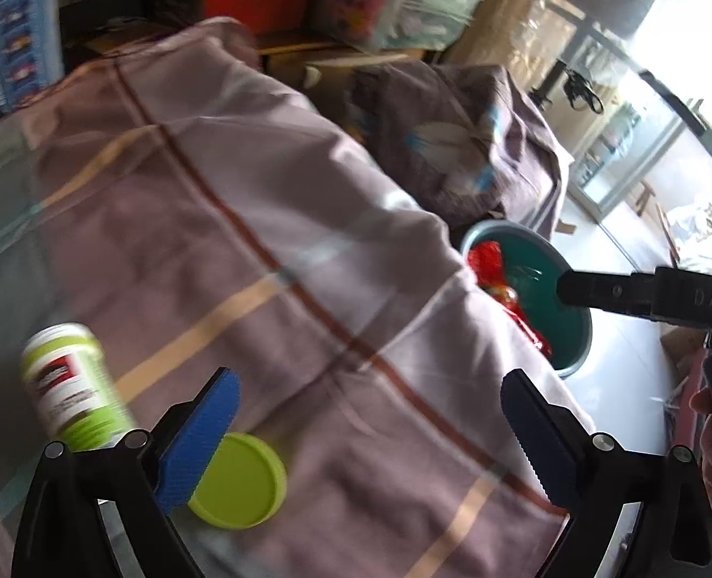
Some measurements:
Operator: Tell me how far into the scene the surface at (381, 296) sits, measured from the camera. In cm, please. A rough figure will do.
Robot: 24 centimeters.
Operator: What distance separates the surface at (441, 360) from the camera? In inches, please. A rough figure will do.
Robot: 9 inches.
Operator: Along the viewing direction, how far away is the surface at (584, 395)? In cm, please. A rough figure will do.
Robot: 85 centimeters.
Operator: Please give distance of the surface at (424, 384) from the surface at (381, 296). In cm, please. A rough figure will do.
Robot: 7 centimeters.
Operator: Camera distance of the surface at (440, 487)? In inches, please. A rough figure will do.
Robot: 7 inches.
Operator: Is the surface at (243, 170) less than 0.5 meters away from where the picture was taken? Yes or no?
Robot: Yes.
